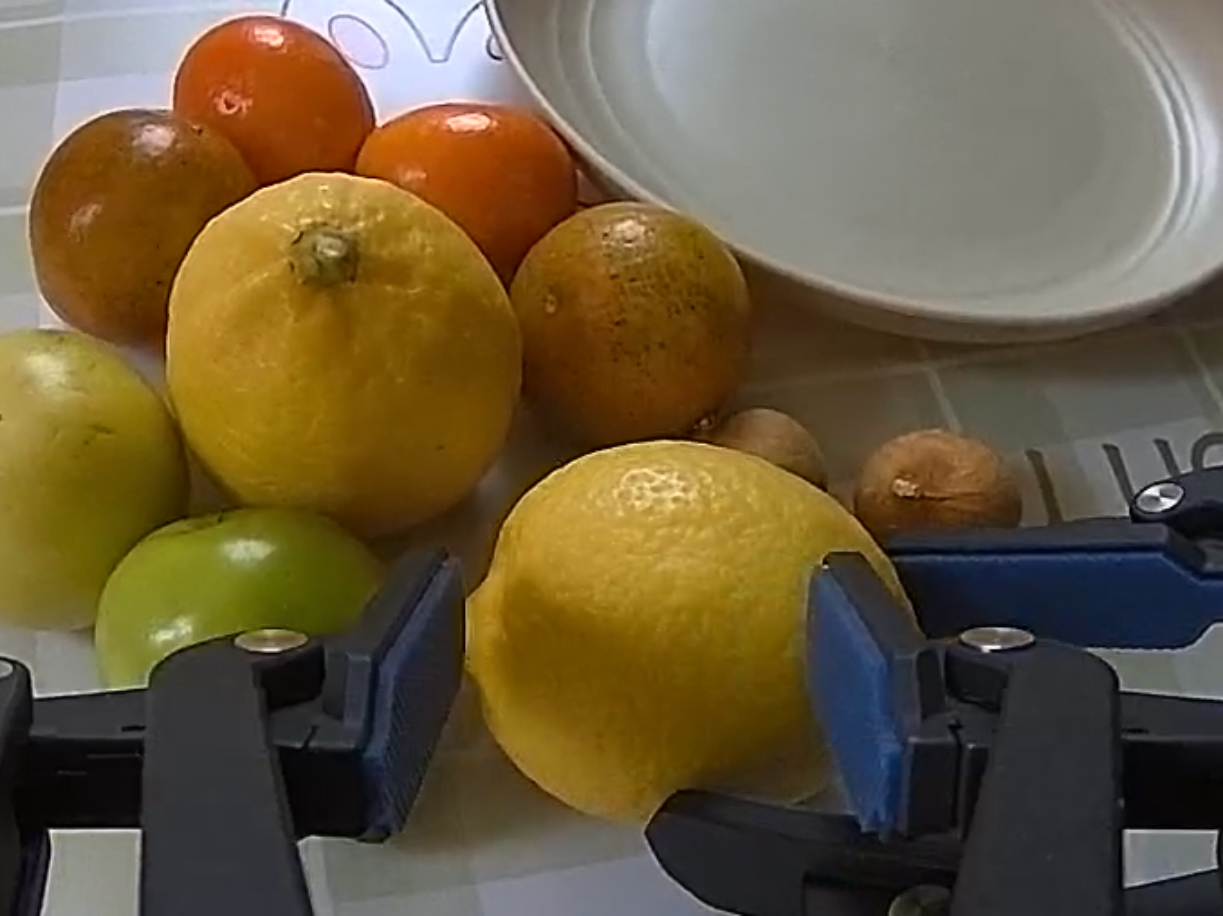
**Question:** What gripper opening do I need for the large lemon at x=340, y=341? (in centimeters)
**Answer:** 5 centimetres or so.

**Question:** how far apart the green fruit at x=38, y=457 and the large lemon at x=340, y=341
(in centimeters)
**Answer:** Close to 5 centimetres.

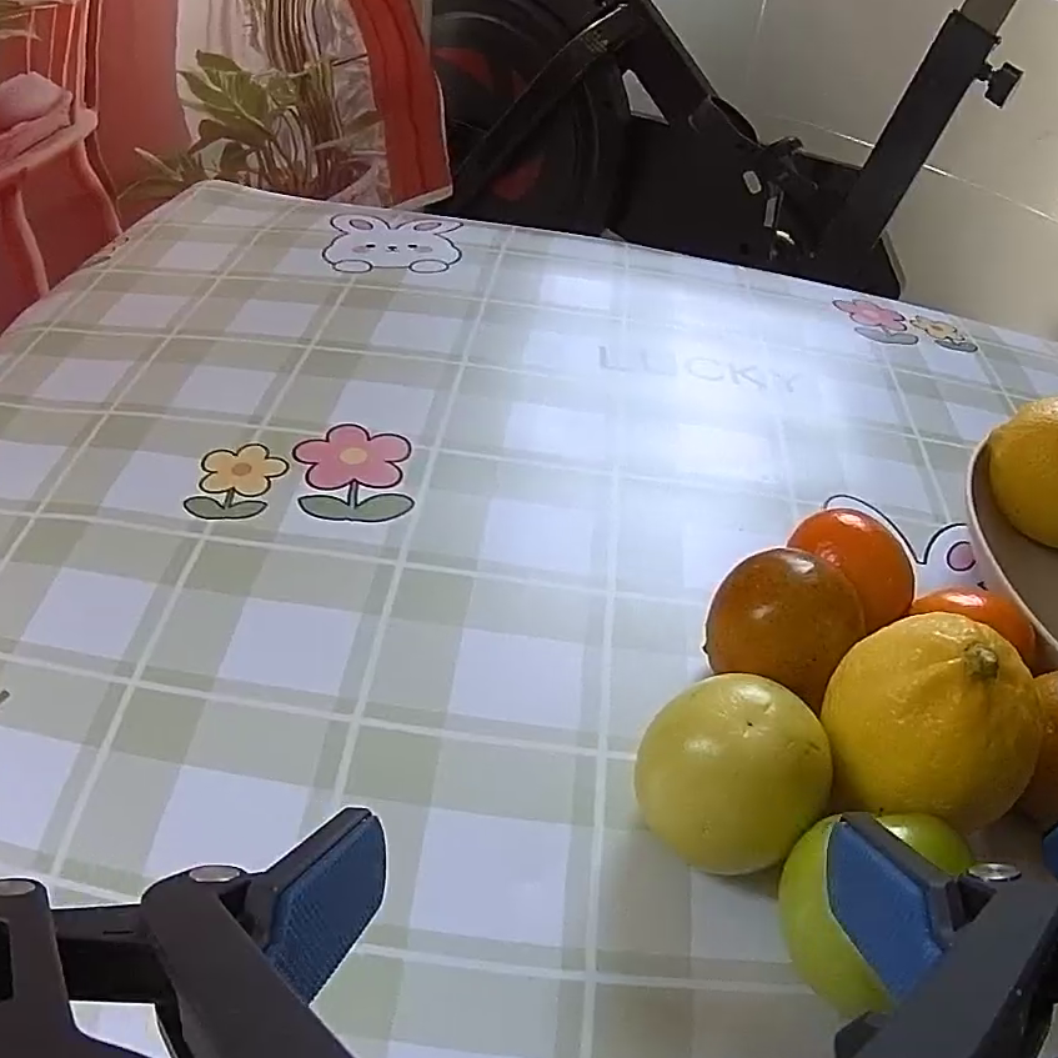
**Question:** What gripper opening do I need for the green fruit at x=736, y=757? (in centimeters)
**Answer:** 4 centimetres or so.

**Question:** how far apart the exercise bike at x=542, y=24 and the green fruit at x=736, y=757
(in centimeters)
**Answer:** Close to 113 centimetres.

